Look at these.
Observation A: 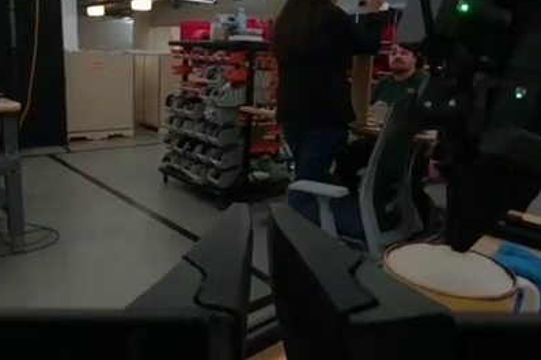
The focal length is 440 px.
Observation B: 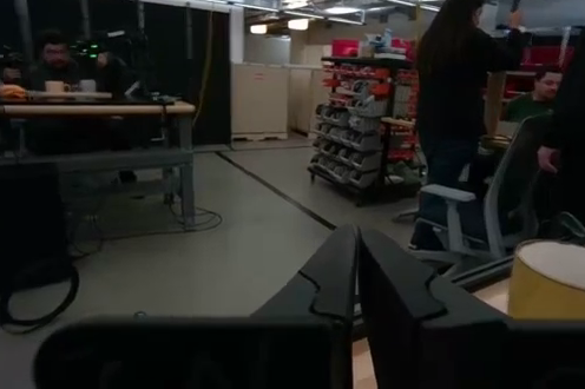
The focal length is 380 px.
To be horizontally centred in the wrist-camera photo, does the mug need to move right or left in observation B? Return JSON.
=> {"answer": "left"}
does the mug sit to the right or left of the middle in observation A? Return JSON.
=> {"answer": "right"}
